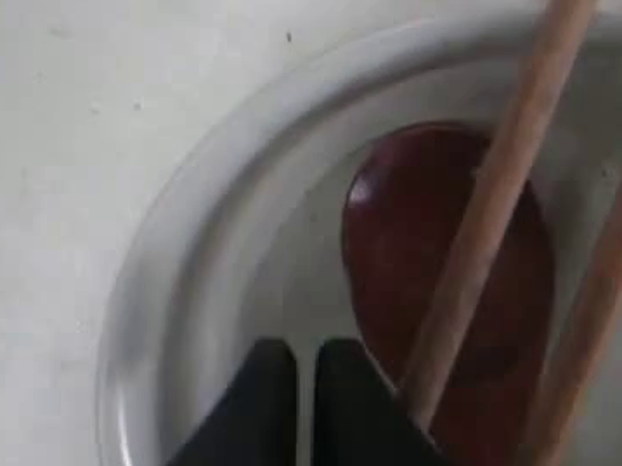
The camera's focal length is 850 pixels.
distance from camera to pixel (x=274, y=385) in millimetres?
=> 105 mm
whats closer to the camera pixel (x=104, y=208) or the bowl @ (x=161, y=276)
=> the bowl @ (x=161, y=276)
What depth would a depth sensor at the camera report for pixel (x=246, y=73) in millimetres?
=> 182 mm
How much more distant from the viewpoint is pixel (x=58, y=45) than pixel (x=361, y=366) in millimetres?
=> 71 mm
